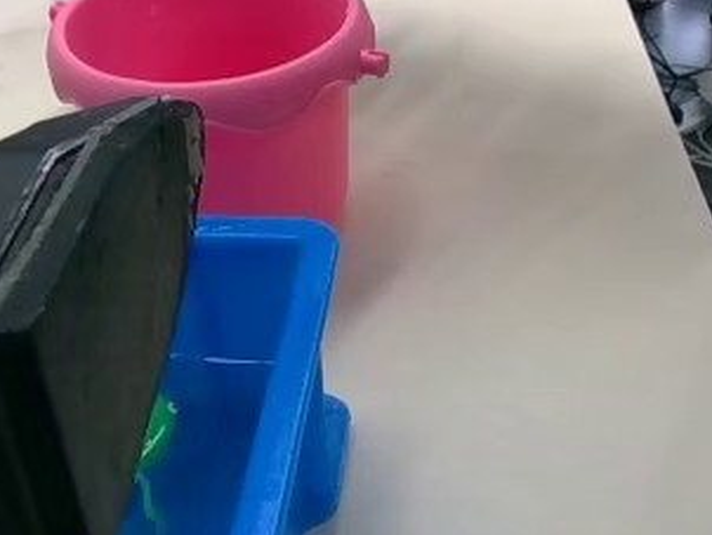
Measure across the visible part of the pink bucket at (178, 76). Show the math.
Physical size ≈ 9.7 cm
Edge pixels: (51, 65), (347, 91)
Apparent size = √((347 - 51)² + (91 - 65)²) = 297 px
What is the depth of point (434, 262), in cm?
36.8
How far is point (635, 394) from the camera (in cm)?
31.3
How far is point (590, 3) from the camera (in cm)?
54.3
